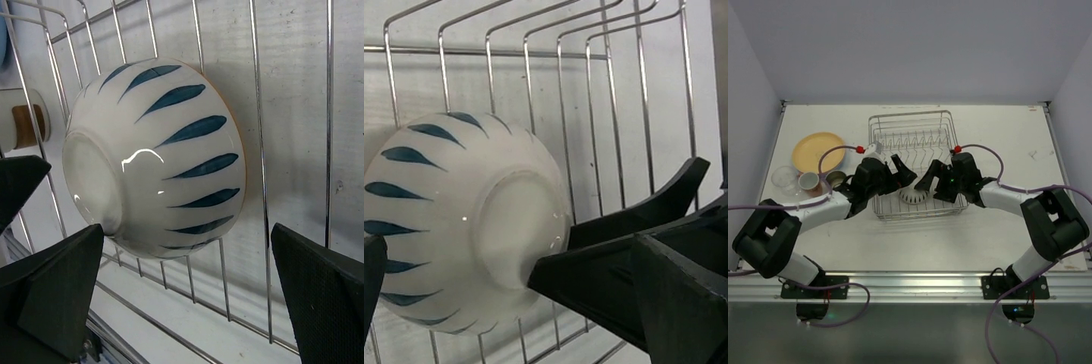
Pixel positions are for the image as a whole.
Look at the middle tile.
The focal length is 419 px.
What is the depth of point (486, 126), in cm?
19.1
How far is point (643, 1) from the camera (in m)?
0.392
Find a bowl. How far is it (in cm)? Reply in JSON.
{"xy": [461, 216], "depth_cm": 16.9}
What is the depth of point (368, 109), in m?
0.219
